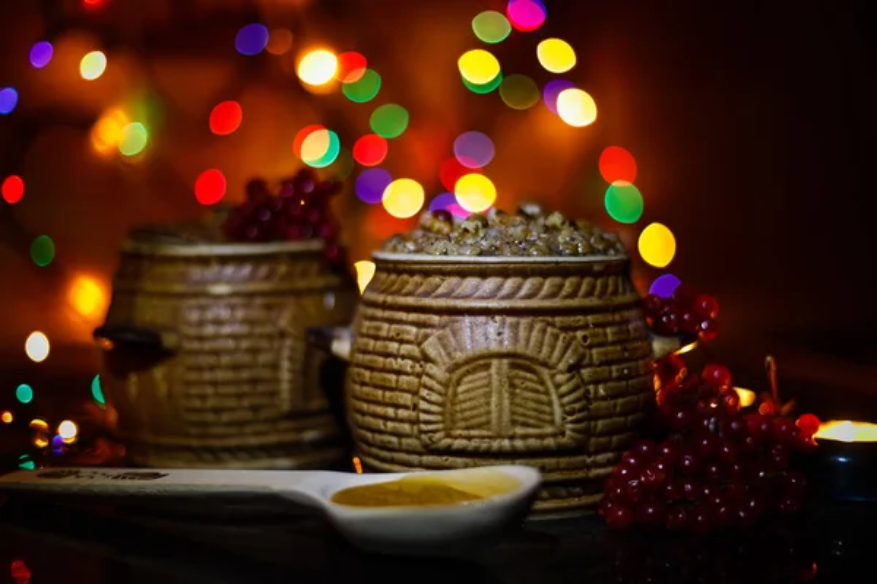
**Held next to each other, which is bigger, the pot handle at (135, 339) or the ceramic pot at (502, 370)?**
the ceramic pot

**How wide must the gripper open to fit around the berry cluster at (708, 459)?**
roughly 8.1 centimeters

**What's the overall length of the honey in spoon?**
roughly 6.4 centimeters

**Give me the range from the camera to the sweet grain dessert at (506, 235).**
roughly 56.2 centimeters

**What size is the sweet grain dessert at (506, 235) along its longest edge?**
roughly 8.4 centimeters

